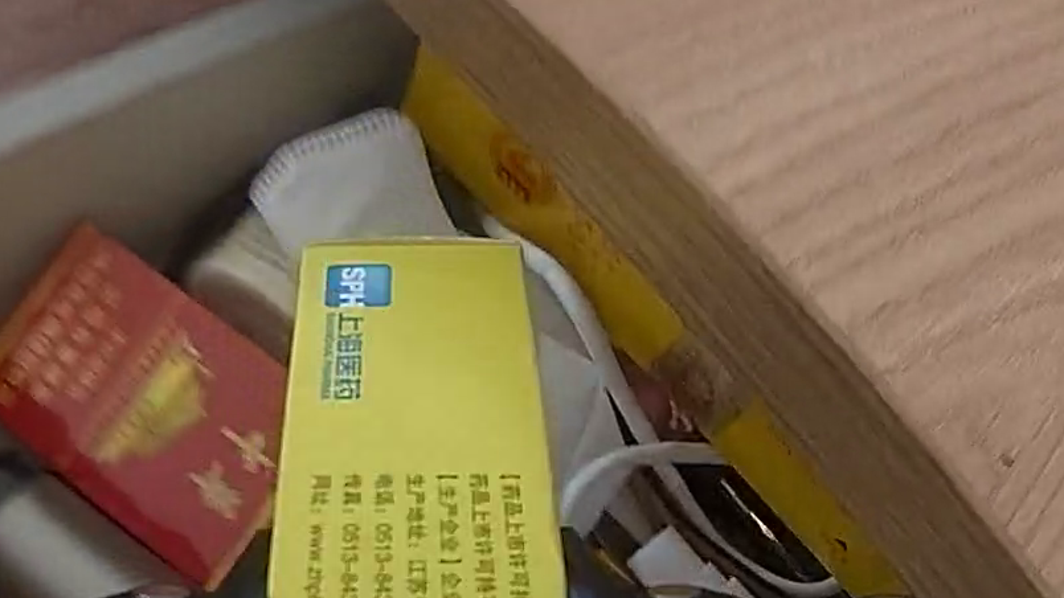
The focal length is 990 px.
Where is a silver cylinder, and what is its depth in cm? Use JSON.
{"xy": [11, 544], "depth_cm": 18.8}
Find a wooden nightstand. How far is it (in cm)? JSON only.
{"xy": [924, 94], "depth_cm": 16.0}
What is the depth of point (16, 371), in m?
0.220
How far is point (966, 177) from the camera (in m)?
0.150
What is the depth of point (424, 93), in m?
0.252
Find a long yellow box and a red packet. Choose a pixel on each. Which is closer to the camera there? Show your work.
Long yellow box: at (414, 478), depth ≈ 12.3 cm
Red packet: at (143, 412), depth ≈ 21.6 cm
Comparison: 12.3 < 21.6
Answer: long yellow box
